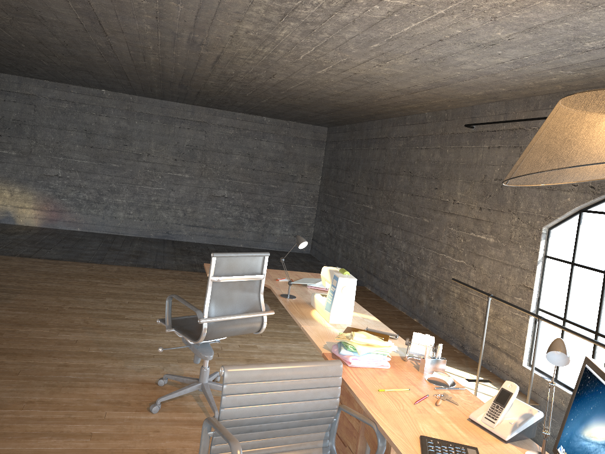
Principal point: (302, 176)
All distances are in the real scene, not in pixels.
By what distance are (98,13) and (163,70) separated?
7.42 ft

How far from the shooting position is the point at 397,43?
11.7 ft

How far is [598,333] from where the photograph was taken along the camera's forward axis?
3750 millimetres

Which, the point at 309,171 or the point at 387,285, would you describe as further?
the point at 309,171

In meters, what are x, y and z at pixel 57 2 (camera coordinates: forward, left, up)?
(3.74, 1.75, 1.25)

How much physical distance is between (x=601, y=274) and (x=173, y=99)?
17.7 metres

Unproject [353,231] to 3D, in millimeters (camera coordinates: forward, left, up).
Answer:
(8491, -823, -897)

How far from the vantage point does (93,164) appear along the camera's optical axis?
31.1 ft

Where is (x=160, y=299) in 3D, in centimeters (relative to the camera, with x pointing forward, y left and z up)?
(555, 151, -131)

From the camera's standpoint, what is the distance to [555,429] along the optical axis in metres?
3.94

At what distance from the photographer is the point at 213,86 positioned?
6904 millimetres

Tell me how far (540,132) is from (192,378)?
2.83m

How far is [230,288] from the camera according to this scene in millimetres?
3192

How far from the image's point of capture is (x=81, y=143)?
9435 mm

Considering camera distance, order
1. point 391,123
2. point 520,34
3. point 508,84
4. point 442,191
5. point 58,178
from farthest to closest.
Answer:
point 58,178 > point 391,123 > point 442,191 > point 508,84 > point 520,34

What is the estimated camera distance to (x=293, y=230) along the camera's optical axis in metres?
10.5

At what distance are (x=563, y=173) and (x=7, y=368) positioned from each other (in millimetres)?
3544

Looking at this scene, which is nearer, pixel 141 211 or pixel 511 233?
pixel 511 233

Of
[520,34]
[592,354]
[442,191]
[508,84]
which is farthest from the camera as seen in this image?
[442,191]

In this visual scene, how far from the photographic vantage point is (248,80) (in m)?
6.06

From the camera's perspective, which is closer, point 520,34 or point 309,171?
point 520,34

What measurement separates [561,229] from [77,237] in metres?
24.7

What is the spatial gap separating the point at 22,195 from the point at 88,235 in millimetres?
1386
